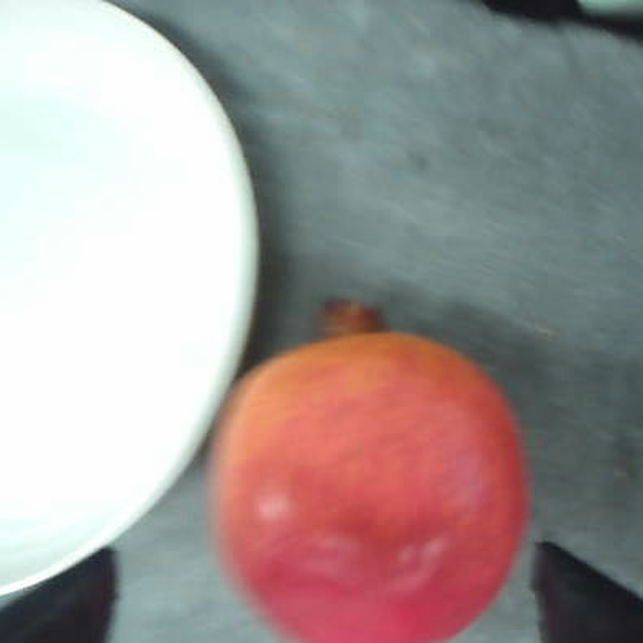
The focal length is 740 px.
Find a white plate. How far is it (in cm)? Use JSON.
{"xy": [25, 233], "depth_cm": 26.3}
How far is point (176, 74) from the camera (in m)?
0.234
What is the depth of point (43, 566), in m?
0.228
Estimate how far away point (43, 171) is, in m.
0.265
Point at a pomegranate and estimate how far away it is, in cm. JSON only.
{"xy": [368, 474], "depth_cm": 15.3}
